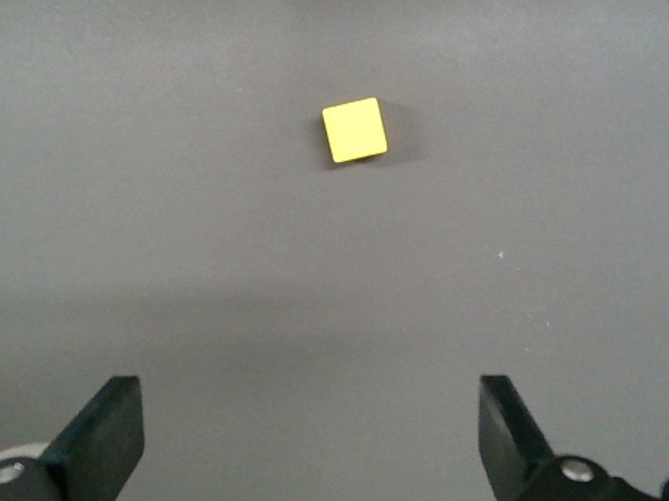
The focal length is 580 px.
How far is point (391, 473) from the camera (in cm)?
60.6
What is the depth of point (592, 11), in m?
0.536
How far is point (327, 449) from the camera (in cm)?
60.7
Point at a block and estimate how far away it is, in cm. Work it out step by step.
Location: (353, 131)
Endpoints: (325, 137), (385, 125)
Size in the image = √((385 − 325)² + (137 − 125)²) = 61 px
Real size ≈ 5.5 cm
Depth = focal length × real size / size in the image = 580 × 5.5 / 61 = 52.3 cm
